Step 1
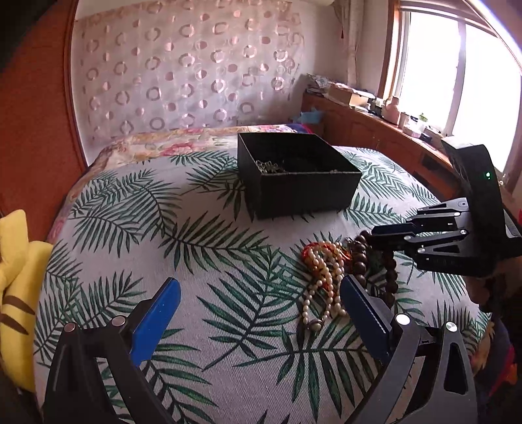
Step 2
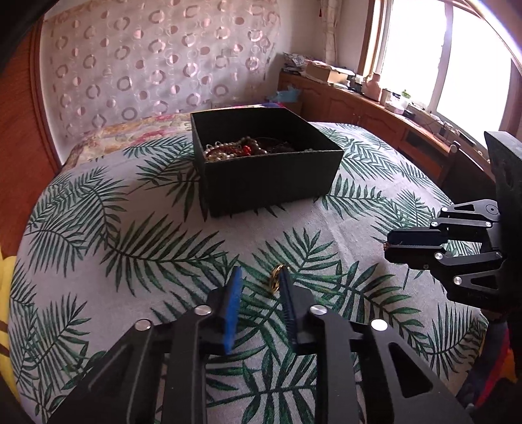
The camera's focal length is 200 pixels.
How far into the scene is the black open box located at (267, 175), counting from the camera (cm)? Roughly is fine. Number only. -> 16
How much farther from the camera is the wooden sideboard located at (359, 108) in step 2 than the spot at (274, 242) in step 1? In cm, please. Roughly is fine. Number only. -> 96
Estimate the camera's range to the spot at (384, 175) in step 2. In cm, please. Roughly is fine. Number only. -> 26
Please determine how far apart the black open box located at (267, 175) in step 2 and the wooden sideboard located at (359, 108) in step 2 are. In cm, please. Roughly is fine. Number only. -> 145
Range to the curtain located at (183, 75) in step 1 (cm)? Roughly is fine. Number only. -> 139
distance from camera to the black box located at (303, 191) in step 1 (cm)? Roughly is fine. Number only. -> 21
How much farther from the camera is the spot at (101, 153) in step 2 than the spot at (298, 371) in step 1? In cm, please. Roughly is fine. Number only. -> 62
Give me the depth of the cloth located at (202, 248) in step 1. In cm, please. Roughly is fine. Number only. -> 18
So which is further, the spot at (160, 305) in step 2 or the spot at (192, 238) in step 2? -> spot at (192, 238) in step 2
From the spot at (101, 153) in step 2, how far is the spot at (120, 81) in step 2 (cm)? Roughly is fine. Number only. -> 107
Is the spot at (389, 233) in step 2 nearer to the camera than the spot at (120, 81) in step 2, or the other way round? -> spot at (389, 233) in step 2
